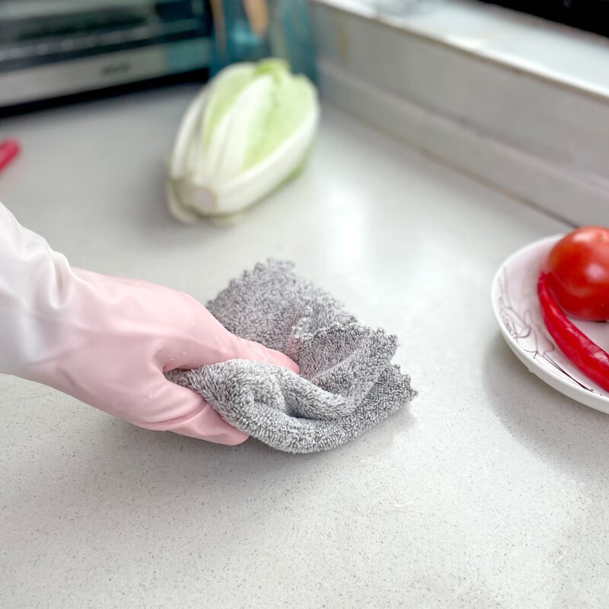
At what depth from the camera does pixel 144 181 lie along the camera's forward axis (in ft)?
3.12

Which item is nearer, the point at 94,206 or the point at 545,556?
the point at 545,556

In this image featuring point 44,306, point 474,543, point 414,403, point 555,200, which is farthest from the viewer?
point 555,200

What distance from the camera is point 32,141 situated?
1.05 metres

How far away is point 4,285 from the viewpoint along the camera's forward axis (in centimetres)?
37

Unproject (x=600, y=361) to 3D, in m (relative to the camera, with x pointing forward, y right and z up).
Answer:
(0.55, 0.27, -0.05)

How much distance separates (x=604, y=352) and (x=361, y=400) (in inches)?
9.1

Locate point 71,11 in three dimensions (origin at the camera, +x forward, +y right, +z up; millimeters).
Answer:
(1028, -392, 494)

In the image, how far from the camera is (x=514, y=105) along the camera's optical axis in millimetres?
821

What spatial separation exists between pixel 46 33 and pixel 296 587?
97cm

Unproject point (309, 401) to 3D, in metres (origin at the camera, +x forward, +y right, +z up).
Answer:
(0.50, 0.00, -0.08)

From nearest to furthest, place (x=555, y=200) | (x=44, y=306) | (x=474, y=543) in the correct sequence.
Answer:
1. (x=44, y=306)
2. (x=474, y=543)
3. (x=555, y=200)

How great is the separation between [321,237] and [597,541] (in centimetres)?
49

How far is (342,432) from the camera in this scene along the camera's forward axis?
51 centimetres

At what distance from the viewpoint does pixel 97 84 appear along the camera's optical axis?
1.10 meters

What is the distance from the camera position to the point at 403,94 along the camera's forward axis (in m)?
1.00

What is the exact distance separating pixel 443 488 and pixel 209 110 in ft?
2.02

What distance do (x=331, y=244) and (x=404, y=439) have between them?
0.33 m

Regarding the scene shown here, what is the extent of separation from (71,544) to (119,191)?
0.59m

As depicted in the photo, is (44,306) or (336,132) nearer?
(44,306)

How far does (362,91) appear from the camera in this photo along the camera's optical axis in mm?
1072

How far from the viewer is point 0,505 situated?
0.49 m

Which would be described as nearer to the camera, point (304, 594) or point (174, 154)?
point (304, 594)
